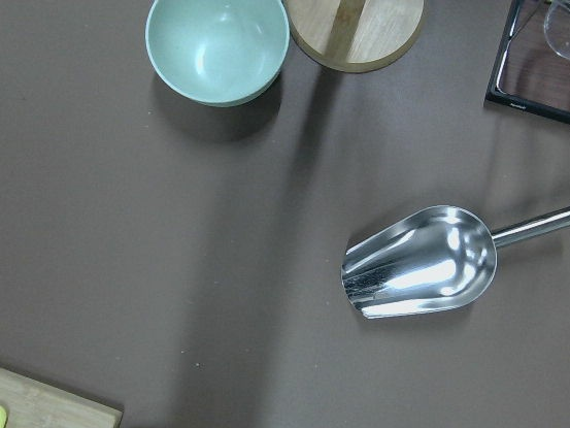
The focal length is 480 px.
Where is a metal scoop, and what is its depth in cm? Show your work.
Pixel: (431, 262)
Endpoints: (463, 210), (474, 299)
Apparent size = sqrt((474 - 463)^2 + (299 - 210)^2) = 90 px
Real size: about 8.4 cm
Distance = focal length * real size / apparent size = 480 * 8.4 / 90 = 44.8 cm
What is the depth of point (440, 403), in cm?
47.4
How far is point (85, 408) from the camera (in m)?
0.455
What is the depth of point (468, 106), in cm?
50.0
